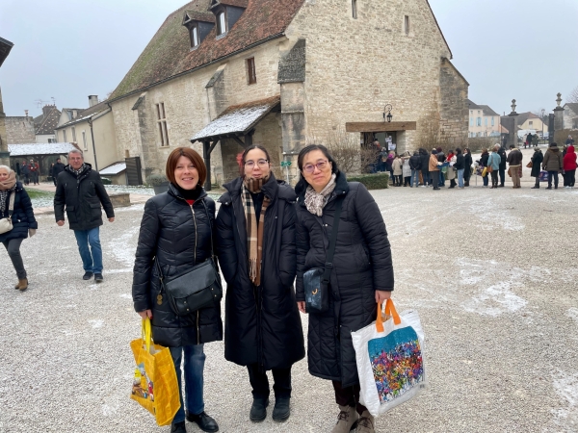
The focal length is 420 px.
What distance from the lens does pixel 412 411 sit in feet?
9.35

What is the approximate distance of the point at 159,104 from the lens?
953 inches

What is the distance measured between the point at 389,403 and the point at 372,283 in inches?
26.7

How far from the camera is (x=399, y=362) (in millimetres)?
2418

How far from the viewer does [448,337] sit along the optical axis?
389 cm

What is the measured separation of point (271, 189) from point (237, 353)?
111 centimetres

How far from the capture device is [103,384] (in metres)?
3.37

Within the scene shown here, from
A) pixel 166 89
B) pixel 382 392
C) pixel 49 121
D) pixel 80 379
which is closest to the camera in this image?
pixel 382 392

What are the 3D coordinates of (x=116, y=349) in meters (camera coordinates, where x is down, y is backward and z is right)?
(1.27, -3.97, -1.64)

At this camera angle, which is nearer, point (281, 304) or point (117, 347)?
point (281, 304)

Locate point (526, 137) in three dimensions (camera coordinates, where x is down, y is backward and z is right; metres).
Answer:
(-7.61, -40.00, 22.74)

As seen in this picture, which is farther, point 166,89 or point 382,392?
point 166,89

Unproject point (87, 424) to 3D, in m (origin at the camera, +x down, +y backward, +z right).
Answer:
(1.43, -2.86, -1.38)

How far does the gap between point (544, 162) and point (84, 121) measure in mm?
30410

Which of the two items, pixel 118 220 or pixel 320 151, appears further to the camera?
pixel 118 220

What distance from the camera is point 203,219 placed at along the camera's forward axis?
2.66 m

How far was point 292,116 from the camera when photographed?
618 inches

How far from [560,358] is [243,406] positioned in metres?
2.58

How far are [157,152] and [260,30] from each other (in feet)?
37.6

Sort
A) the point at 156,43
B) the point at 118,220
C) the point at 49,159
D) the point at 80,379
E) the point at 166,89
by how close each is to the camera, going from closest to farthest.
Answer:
the point at 80,379 < the point at 118,220 < the point at 166,89 < the point at 156,43 < the point at 49,159

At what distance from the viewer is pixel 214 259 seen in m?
2.77

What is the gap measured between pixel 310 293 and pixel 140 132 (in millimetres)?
24636

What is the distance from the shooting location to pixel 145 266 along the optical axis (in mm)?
2600
